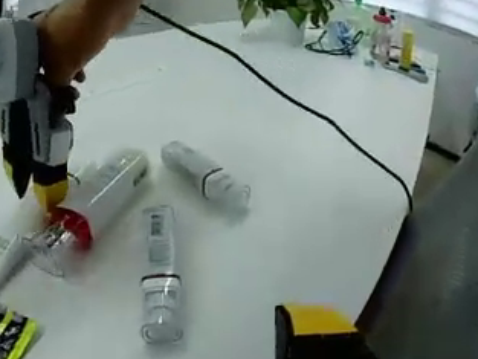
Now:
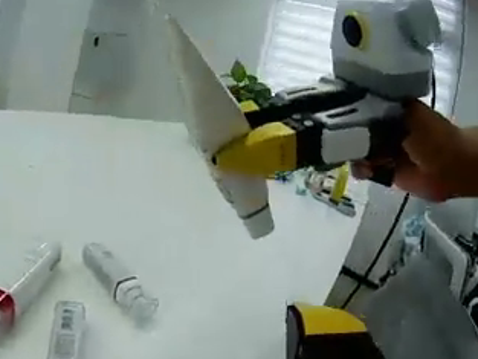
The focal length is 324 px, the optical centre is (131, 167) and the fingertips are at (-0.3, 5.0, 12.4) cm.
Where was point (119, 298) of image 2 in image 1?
[209, 192]
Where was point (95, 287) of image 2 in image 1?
[182, 187]
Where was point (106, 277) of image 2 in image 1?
[190, 174]
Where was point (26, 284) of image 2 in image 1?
[105, 200]
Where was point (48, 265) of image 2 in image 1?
[130, 179]
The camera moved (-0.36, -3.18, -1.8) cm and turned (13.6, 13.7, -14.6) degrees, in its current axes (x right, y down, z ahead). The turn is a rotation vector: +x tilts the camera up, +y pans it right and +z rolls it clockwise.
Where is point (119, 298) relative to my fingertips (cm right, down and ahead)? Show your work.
Match in image 1: (209, 192)
Lens distortion: too large to triangulate
Depth by eye ≈ 32.9 cm
Right of the camera ≈ -1.3 cm
Down from the camera ≈ 14.1 cm
Offset = (right, down, depth) − fingertips = (-1.3, 14.1, 32.9) − (-0.3, 5.0, 12.4) = (-1.0, 9.1, 20.5) cm
Would the fingertips close on that exact spot? no
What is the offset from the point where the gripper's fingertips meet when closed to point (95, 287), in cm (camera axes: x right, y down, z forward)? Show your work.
Match in image 1: (182, 187)
Lens distortion: too large to triangulate
Depth by eye ≈ 34.8 cm
Right of the camera ≈ -4.1 cm
Down from the camera ≈ 13.6 cm
Offset = (right, down, depth) − fingertips = (-4.1, 13.6, 34.8) − (-0.3, 5.0, 12.4) = (-3.8, 8.6, 22.4) cm
Would the fingertips close on that exact spot? no
